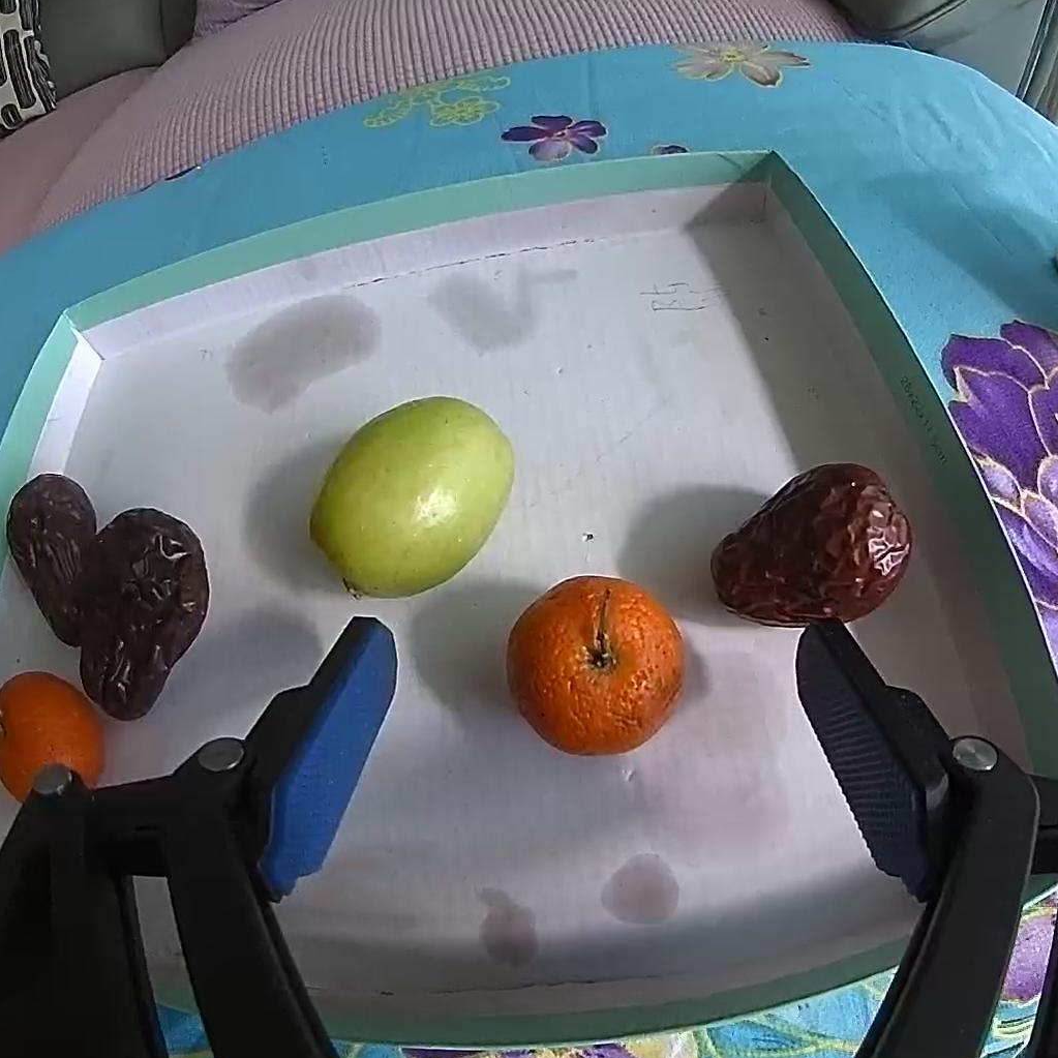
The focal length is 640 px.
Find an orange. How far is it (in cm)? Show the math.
Pixel: (597, 652)
Edges: (507, 666), (683, 666)
Apparent span = 683 - 507 = 176 px
True span: about 3.3 cm
Depth = focal length * true span / apparent span = 640 * 3.3 / 176 = 12.0 cm
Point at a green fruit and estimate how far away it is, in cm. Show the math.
Pixel: (414, 492)
Edges: (338, 571), (490, 418)
Apparent span = sqrt((490 - 338)^2 + (571 - 418)^2) = 216 px
True span: about 4.6 cm
Depth = focal length * true span / apparent span = 640 * 4.6 / 216 = 13.6 cm
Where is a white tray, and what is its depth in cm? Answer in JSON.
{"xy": [666, 353], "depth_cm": 18.4}
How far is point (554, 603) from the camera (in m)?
0.119
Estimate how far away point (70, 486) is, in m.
0.149
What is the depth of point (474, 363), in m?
0.186
